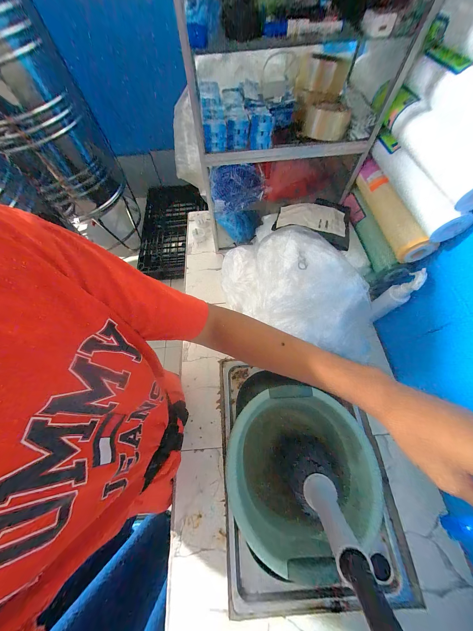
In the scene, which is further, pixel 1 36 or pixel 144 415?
pixel 1 36

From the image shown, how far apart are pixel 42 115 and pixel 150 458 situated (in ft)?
5.676

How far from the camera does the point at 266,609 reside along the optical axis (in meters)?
0.397

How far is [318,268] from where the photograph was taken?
0.416 metres

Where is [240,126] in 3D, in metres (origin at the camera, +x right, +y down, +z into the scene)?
(0.010, -0.442, 0.465)

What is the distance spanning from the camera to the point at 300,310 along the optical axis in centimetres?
43.1

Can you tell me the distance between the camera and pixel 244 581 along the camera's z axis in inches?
16.54

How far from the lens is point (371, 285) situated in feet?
1.789

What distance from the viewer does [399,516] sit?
1.468 feet

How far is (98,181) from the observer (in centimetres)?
142.5

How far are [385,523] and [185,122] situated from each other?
4.129 ft

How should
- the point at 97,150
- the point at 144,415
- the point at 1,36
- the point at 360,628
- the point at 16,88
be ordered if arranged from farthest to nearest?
the point at 97,150 → the point at 16,88 → the point at 1,36 → the point at 360,628 → the point at 144,415

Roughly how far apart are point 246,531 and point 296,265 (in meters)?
0.593

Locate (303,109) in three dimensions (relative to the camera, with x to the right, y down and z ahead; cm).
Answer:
(17.6, -53.6, 51.9)

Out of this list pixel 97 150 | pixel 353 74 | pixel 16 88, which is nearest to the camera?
pixel 353 74

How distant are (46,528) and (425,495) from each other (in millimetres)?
693

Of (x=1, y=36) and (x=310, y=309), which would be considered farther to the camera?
(x=1, y=36)

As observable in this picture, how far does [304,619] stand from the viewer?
39.0 cm

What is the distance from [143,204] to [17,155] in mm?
1019

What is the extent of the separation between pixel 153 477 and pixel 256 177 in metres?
0.841

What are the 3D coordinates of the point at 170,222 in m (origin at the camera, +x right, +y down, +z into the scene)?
(-0.655, -0.920, 1.972)

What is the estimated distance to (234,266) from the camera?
0.575 meters

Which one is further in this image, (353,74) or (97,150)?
(97,150)
